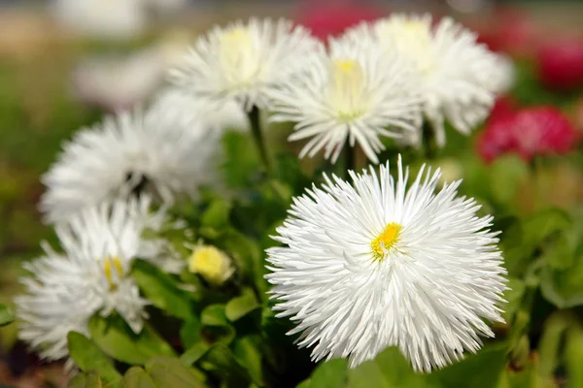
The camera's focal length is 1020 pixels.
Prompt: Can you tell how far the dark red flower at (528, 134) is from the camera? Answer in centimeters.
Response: Around 38.2 cm.

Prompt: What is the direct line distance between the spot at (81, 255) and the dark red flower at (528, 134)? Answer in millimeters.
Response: Roughly 191 mm in a straight line.

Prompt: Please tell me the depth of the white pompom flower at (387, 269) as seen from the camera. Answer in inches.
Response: Somewhere near 8.1 in.

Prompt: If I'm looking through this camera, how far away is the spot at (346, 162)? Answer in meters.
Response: The camera is 0.255 m from the spot at (346, 162).

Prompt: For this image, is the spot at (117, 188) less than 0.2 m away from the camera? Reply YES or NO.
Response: NO

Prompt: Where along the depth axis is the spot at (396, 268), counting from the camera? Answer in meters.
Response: Somewhere near 0.206 m.

